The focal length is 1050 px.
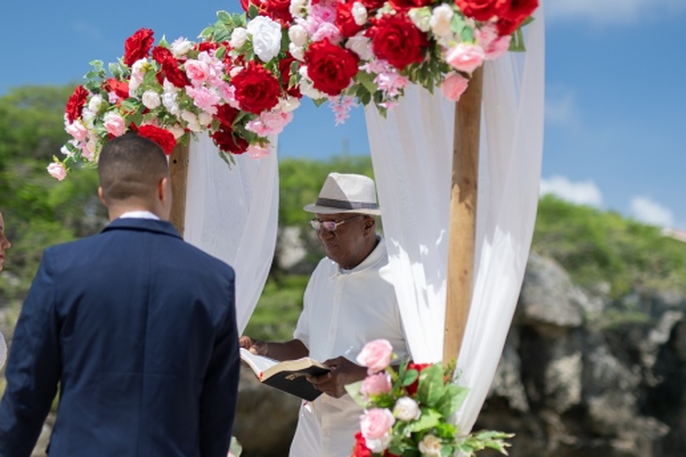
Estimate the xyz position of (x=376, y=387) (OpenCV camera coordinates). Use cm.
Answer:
(12, 54, 357)

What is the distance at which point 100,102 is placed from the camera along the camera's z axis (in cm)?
536

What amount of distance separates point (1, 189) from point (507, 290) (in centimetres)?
1612

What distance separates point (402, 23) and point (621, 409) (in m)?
17.7

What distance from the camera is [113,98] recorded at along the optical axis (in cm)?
530

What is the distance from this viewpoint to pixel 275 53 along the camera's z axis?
4.40 m

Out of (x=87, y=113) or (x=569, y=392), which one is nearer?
(x=87, y=113)

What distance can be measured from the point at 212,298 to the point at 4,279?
1520 cm

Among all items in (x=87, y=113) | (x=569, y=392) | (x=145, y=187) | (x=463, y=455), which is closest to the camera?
(x=145, y=187)

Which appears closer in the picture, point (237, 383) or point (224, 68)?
point (237, 383)

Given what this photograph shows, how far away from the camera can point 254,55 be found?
4544 millimetres

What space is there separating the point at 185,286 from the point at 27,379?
17.9 inches

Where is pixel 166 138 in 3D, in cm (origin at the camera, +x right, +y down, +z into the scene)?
(-85, -43, 507)

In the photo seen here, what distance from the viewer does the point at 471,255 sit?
370 centimetres

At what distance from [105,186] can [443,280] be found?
4.70ft

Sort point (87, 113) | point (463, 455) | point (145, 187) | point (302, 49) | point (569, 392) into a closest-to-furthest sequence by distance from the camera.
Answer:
point (145, 187) → point (463, 455) → point (302, 49) → point (87, 113) → point (569, 392)

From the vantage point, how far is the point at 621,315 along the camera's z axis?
68.4 feet

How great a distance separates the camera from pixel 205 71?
4.75m

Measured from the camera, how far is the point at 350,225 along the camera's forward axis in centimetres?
468

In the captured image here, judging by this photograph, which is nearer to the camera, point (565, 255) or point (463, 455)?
point (463, 455)

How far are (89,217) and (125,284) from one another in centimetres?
1686

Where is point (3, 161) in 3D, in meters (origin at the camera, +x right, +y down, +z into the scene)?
(-5.95, -1.18, 18.52)

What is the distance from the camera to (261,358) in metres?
4.32
